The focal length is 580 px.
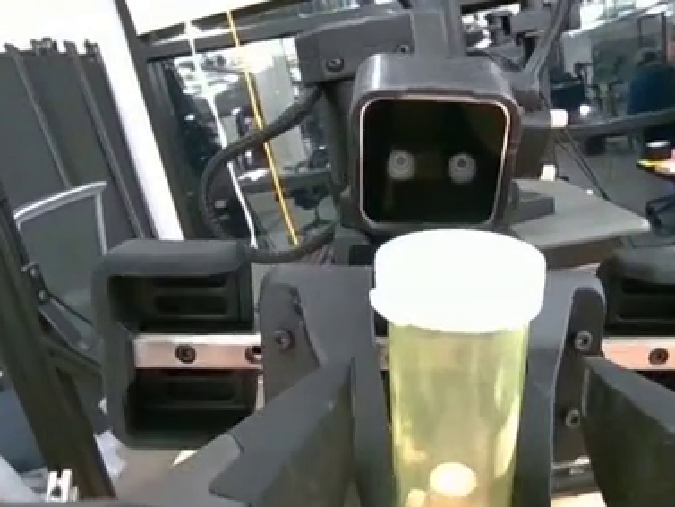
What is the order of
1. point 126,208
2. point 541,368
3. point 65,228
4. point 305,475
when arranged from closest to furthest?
point 305,475 → point 541,368 → point 65,228 → point 126,208

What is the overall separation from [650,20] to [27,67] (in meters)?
3.19

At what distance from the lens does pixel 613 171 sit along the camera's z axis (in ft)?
10.60

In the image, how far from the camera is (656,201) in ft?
10.54

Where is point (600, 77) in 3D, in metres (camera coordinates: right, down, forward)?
(1.527, -1.023, 3.227)

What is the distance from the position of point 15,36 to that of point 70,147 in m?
0.54

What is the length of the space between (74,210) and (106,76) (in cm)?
194.2

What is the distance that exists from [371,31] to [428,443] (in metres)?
0.17

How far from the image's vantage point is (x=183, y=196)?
3586mm

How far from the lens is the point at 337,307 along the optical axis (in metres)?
0.14

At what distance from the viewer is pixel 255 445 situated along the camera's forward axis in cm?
7.2

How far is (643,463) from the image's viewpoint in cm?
7.4

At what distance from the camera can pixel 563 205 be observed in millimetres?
985

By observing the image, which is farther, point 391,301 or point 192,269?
point 192,269

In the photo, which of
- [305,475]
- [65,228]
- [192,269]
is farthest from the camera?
[65,228]

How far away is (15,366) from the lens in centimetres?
51.5

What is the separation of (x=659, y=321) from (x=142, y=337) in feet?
0.48

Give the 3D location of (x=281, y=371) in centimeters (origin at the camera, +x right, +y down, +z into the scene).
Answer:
(-1.3, 3.0, 14.8)

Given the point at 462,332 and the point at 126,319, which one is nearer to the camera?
the point at 462,332

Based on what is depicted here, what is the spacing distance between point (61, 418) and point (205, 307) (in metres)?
0.43

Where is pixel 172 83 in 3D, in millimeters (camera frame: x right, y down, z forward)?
(-958, -1004, 3643)

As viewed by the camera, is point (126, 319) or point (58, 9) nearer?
point (126, 319)

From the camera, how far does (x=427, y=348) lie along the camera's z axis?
3.21 inches
